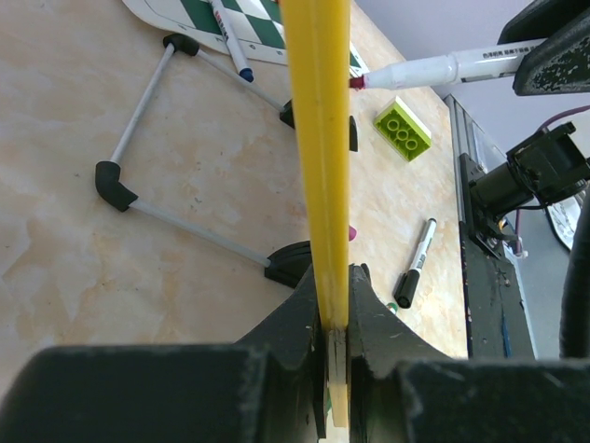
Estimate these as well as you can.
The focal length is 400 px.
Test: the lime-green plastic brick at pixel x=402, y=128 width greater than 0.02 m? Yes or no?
yes

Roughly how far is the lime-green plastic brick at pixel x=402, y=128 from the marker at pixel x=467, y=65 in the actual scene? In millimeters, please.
347 mm

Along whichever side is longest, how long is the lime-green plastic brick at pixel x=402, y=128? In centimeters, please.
6.8 cm

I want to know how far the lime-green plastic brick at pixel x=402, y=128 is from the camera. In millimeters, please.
466 mm

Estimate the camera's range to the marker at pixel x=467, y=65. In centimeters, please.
12.6 cm

